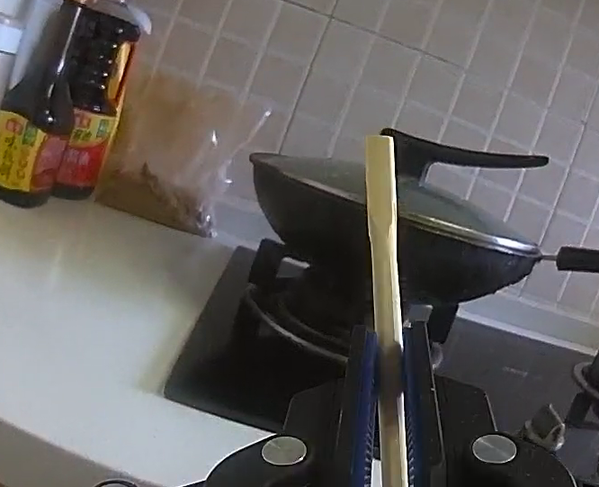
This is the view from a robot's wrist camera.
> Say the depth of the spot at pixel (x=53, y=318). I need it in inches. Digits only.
15.7
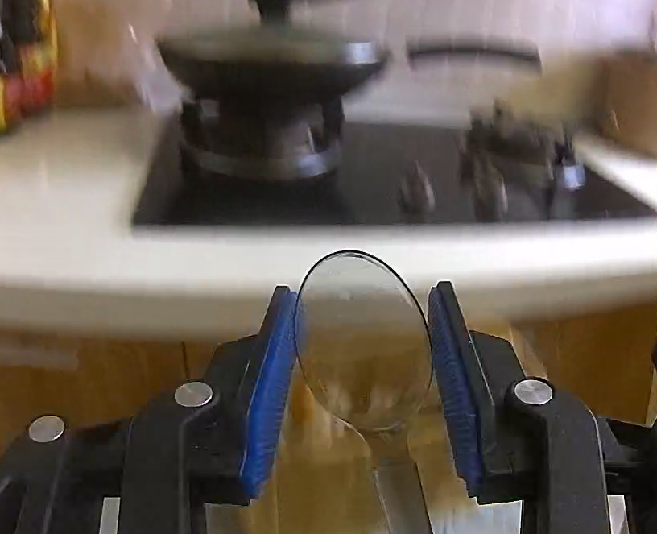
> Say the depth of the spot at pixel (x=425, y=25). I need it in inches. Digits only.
34.5
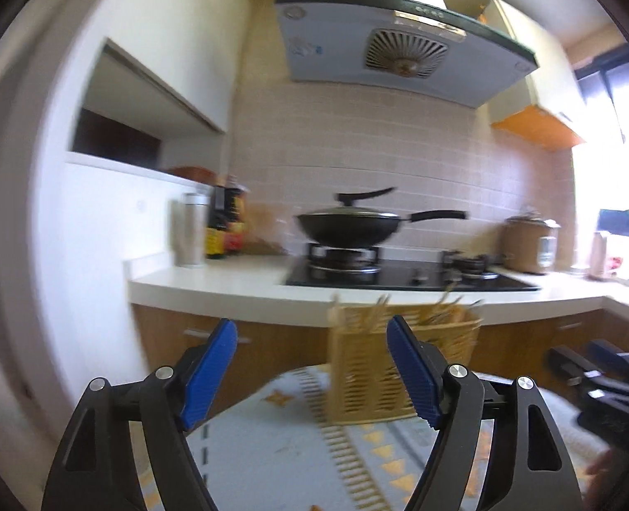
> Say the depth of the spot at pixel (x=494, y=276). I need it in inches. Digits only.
25.8
